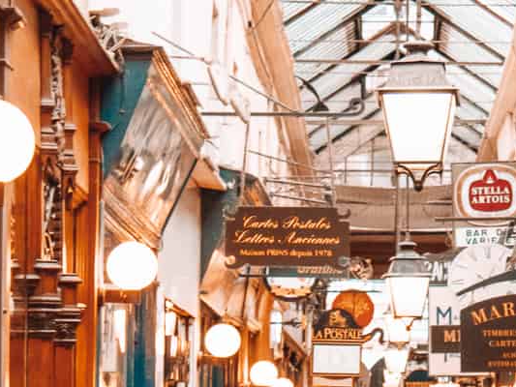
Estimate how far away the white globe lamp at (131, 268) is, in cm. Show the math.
Opposite edges: (105, 265), (158, 265)
Actual size ≈ 30.9 cm
Apparent size = 158 − 105 = 53 px
Focal length ≈ 1500 px
Depth = focal length × actual size ÷ apparent size = 1500 × 30.9 ÷ 53 = 874.5 cm
